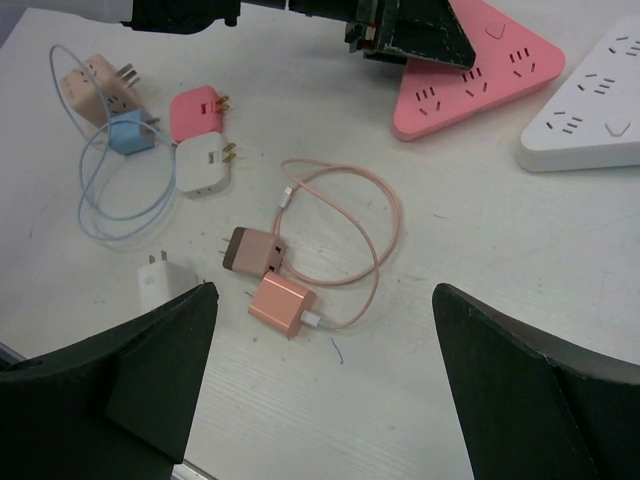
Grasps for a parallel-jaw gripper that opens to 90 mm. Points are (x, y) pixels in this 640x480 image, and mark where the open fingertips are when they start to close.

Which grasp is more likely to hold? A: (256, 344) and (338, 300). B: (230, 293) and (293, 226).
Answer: B

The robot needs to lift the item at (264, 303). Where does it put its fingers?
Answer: [[257, 328], [278, 232]]

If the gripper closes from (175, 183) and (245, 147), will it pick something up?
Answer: Yes

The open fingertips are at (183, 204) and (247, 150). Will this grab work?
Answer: No

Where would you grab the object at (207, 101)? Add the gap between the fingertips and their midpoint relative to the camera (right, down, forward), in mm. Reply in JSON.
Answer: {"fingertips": [[170, 154], [234, 130]], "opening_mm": 79, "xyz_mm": [-138, -113, 428]}

